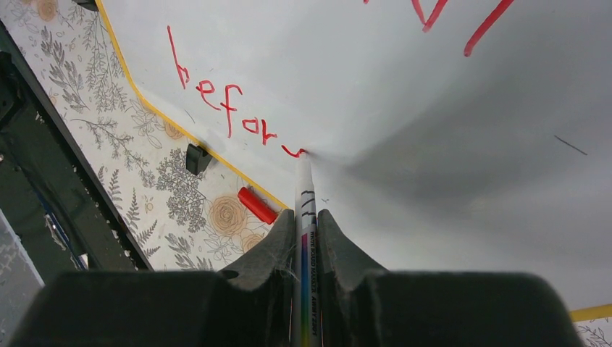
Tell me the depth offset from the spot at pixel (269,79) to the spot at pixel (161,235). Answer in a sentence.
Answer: The difference in camera distance, the spot at pixel (161,235) minus the spot at pixel (269,79), is 15.9 cm.
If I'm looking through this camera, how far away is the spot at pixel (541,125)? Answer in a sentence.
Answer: The spot at pixel (541,125) has a depth from the camera of 10.1 cm.
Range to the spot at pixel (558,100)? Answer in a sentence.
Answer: The distance between the lens and the spot at pixel (558,100) is 9.3 cm.
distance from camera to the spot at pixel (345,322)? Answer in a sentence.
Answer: Seen from the camera, the spot at pixel (345,322) lies at a depth of 4.9 cm.
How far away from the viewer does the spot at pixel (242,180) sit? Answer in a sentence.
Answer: Measured from the camera, the spot at pixel (242,180) is 29.9 cm away.
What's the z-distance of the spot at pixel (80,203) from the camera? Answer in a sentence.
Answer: The spot at pixel (80,203) is at a depth of 35.2 cm.
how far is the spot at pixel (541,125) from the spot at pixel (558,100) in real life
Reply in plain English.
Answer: Straight-line distance, the spot at pixel (558,100) to the spot at pixel (541,125): 1.0 cm.
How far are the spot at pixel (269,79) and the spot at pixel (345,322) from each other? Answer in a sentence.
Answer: The estimated distance from the spot at pixel (345,322) to the spot at pixel (269,79) is 14.2 cm.
